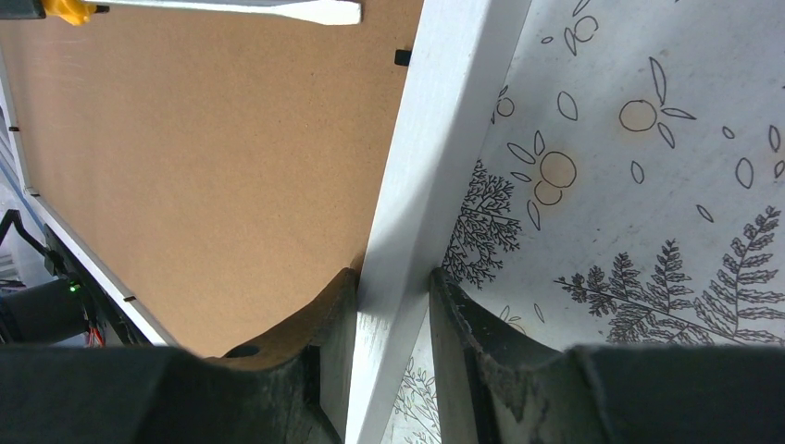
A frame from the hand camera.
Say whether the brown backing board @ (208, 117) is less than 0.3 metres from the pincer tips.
yes

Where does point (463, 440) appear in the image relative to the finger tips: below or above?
below

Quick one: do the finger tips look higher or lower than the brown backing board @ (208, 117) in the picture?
lower

